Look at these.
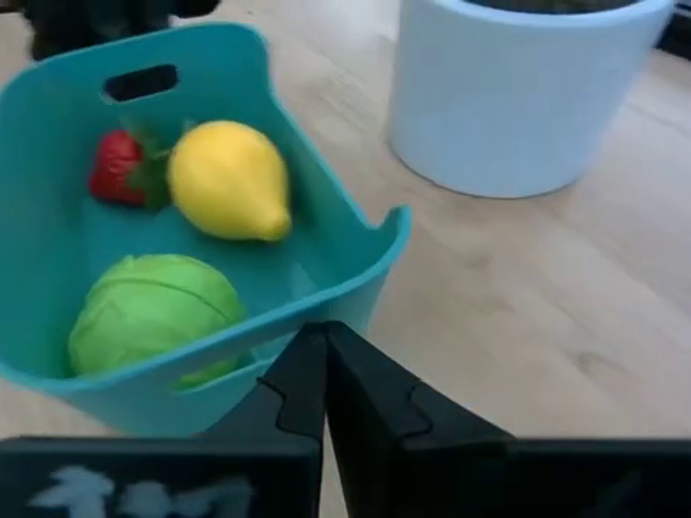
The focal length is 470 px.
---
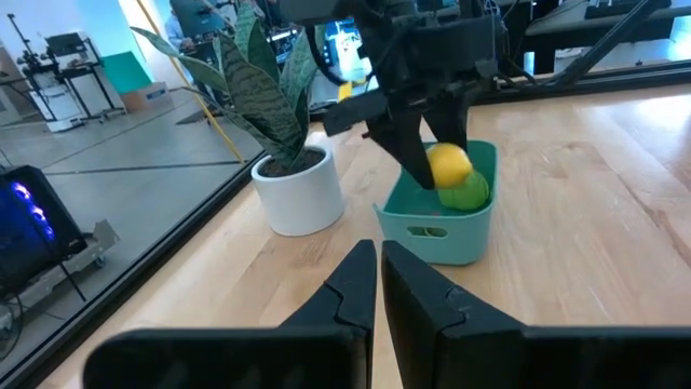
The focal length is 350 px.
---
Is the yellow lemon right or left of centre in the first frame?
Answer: left
